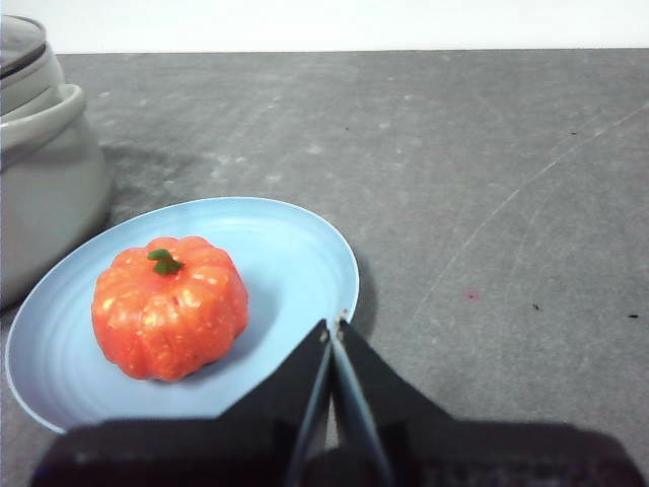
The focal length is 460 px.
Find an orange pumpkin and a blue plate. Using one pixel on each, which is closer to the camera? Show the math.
Orange pumpkin: at (169, 315), depth ≈ 21.8 cm
Blue plate: at (294, 261), depth ≈ 31.6 cm
Comparison: 21.8 < 31.6
Closer to the camera: orange pumpkin
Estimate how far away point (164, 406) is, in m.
0.238
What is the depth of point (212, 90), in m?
0.614
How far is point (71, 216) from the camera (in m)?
0.308
